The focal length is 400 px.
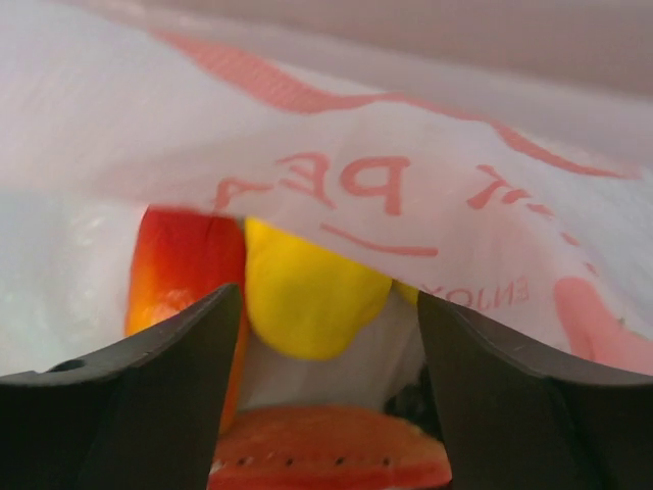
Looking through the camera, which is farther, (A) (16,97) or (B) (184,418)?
(A) (16,97)

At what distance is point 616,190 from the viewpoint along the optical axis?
0.263 m

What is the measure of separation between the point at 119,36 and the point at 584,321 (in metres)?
0.317

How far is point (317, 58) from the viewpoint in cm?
24.7

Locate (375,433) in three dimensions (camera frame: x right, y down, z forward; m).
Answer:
(0.021, 0.086, 0.184)

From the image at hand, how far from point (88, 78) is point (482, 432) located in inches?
10.32

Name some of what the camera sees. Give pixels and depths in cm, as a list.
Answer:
- yellow fruit [306,291]: 17.9 cm
- pinkish-red slice [332,459]: 17.0 cm
- red-orange mango [179,265]: 17.7 cm

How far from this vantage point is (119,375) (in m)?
0.070

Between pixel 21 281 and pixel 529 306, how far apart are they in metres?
0.275

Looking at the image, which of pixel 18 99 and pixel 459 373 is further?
pixel 18 99

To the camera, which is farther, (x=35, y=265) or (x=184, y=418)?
(x=35, y=265)

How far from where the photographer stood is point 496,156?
0.821ft

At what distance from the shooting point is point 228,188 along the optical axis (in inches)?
8.90

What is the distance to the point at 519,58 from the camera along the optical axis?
26.7 cm

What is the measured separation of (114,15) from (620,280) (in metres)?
0.348

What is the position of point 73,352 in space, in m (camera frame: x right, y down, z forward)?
(-0.136, 0.055, 0.209)

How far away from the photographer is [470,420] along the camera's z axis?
0.318 ft

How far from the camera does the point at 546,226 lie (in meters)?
0.241
